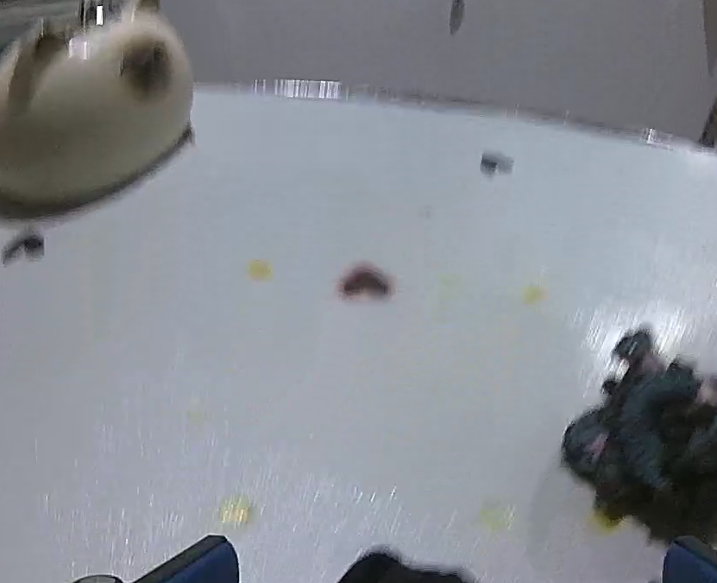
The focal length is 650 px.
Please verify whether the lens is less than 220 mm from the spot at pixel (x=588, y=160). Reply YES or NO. NO.
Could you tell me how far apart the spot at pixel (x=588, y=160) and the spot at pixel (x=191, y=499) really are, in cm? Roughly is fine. 45 cm.
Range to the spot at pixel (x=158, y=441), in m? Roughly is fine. 0.27 m.
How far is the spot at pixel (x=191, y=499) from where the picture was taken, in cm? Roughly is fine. 25 cm.
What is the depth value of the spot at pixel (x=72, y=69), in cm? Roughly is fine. 36 cm.
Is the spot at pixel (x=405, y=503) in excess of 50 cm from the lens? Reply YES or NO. NO.
